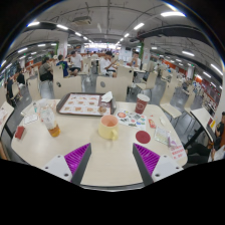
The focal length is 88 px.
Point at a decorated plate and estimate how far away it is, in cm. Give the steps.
Location: (126, 116)
Edge pixels: (116, 114), (144, 122)
Size in the image = sqrt((144 - 116)**2 + (122 - 114)**2) = 29 px
Actual size ~ 19.3 cm
Depth = focal length * actual size / size in the image = 88 * 19.3 / 29 = 58.6 cm
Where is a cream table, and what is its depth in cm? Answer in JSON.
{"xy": [110, 163], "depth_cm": 32.3}
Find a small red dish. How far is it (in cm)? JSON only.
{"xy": [143, 137], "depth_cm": 44.9}
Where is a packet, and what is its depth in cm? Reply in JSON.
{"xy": [177, 151], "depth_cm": 36.8}
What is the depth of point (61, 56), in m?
1.840
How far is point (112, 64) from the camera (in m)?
2.414
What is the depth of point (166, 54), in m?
5.458
